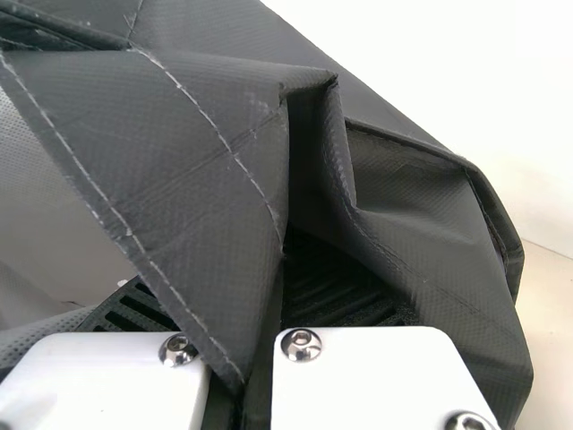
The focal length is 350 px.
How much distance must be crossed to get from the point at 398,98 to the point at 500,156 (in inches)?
3.82

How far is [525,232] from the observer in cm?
31.1

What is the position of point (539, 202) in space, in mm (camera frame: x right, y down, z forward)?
(198, -10, 273)

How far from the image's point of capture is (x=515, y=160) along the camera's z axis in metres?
0.262

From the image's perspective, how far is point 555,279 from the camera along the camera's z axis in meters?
0.290

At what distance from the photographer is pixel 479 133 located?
272 millimetres

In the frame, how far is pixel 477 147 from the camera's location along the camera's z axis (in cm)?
28.1

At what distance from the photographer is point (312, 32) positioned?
1.096 feet

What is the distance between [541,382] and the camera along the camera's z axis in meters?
0.255

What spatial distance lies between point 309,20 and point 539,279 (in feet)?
1.008

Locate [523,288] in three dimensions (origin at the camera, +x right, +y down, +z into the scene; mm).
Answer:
(201, 63, 297)

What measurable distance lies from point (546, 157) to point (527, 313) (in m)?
0.129

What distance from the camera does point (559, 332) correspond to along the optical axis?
267 millimetres

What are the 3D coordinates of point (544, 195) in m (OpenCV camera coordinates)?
(0.195, -0.014, 0.264)

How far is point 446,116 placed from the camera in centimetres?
28.6
